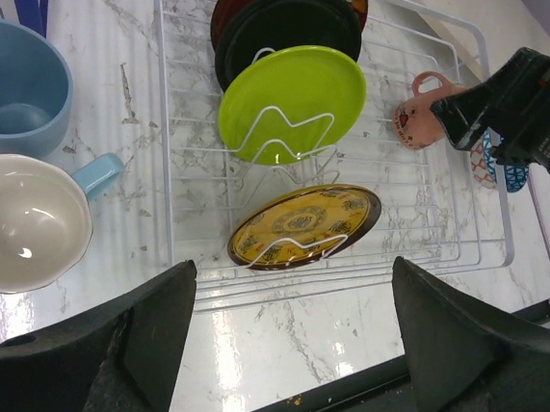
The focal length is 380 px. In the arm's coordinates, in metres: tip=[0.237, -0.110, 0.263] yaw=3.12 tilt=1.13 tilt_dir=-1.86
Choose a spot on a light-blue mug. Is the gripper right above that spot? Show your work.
Light-blue mug: pixel (22, 89)
Where the gripper would land: (171, 282)
Error right in the image ≈ -0.131 m
Error up in the image ≈ 0.153 m
Image right, in the arm's axes = (cos(yaw), sin(yaw)) = (cos(3.12), sin(3.12)) = (-1.000, 0.022)
Image up, in the arm's axes = (-sin(yaw), cos(yaw)) = (-0.022, -1.000)
Move = error right × image right + error up × image up = -0.131 × (-1.000, 0.022) + 0.153 × (-0.022, -1.000) = (0.128, -0.156) m
Target = tip + move = (0.237, -0.110) + (0.128, -0.156) = (0.365, -0.266) m
Length of the move = √(0.128² + (-0.156)²) = 0.202 m
Lined up (within 0.02 m)? 0.202 ≥ 0.02, so no
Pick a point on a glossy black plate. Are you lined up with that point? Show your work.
Glossy black plate: pixel (292, 26)
Where the gripper would land: (171, 282)
Error right in the image ≈ 0.073 m
Error up in the image ≈ 0.230 m
Image right, in the arm's axes = (cos(yaw), sin(yaw)) = (cos(3.12), sin(3.12)) = (-1.000, 0.022)
Image up, in the arm's axes = (-sin(yaw), cos(yaw)) = (-0.022, -1.000)
Move = error right × image right + error up × image up = 0.073 × (-1.000, 0.022) + 0.230 × (-0.022, -1.000) = (-0.078, -0.228) m
Target = tip + move = (0.237, -0.110) + (-0.078, -0.228) = (0.159, -0.338) m
Length of the move = √((-0.078)² + (-0.228)²) = 0.241 m
Lined up (within 0.02 m)? 0.241 ≥ 0.02, so no
